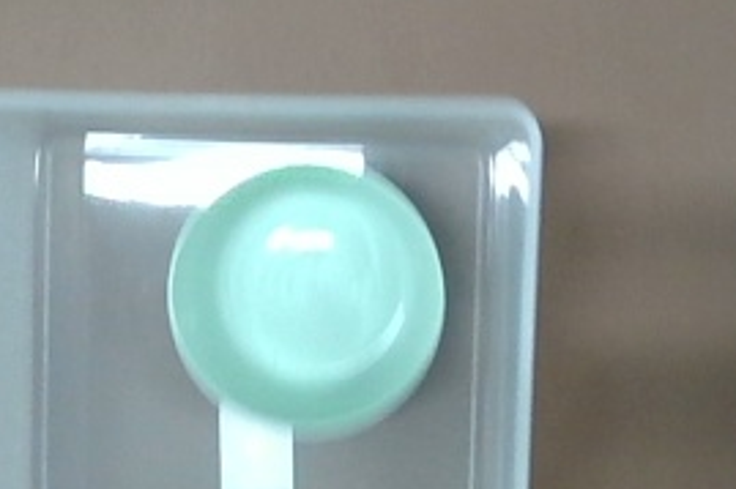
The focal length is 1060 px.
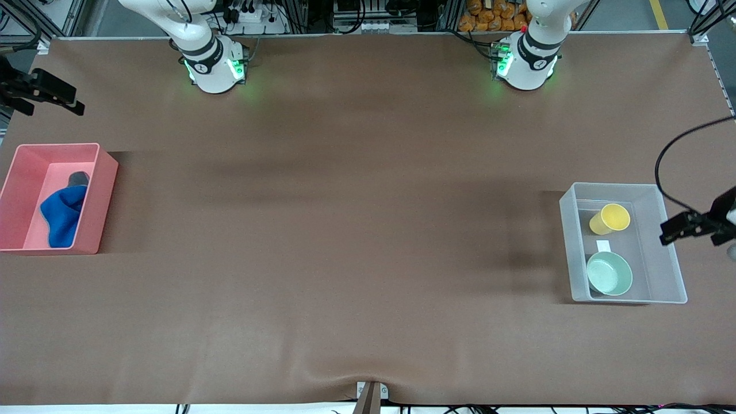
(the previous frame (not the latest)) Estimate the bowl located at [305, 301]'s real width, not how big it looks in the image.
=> 0.126 m
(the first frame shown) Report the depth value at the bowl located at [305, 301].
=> 0.509 m
